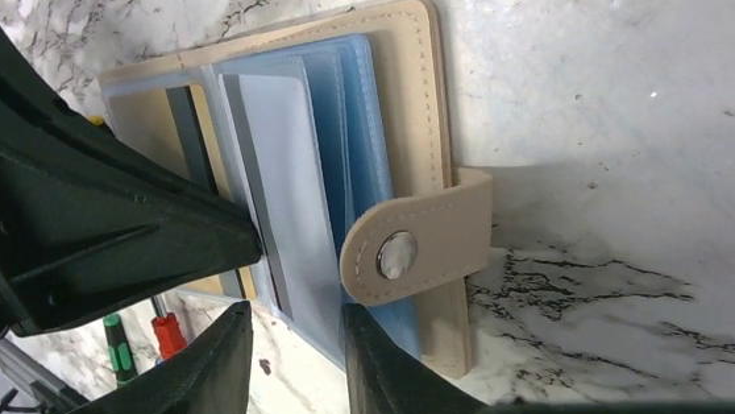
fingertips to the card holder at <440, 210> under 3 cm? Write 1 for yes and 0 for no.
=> 0
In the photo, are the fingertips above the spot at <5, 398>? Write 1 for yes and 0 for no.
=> 1
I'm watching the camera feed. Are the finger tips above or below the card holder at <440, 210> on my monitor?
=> below
